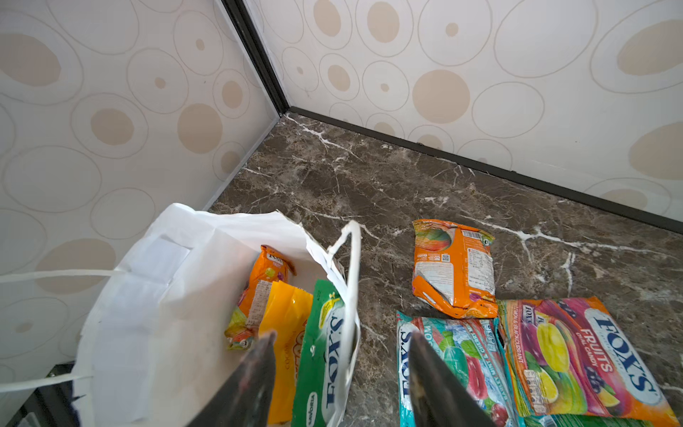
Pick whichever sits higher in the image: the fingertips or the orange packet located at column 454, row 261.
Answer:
the orange packet located at column 454, row 261
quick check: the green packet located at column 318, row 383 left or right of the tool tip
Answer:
left
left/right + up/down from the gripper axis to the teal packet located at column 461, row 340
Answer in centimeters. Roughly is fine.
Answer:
right: 17 cm; down: 21 cm
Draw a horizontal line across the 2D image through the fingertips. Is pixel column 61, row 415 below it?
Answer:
yes
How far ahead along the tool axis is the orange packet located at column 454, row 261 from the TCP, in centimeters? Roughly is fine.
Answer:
approx. 23 cm
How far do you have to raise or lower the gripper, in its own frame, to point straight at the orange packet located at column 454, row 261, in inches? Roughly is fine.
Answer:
down: 6 in
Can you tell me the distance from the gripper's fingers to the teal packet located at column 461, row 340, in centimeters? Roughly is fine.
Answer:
approx. 31 cm
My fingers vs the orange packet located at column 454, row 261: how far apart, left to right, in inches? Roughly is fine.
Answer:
right: 7 in
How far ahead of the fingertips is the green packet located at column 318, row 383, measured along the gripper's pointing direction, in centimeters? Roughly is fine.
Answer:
approx. 7 cm
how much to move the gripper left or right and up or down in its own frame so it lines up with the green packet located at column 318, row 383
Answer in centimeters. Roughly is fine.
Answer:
left: 2 cm; down: 14 cm
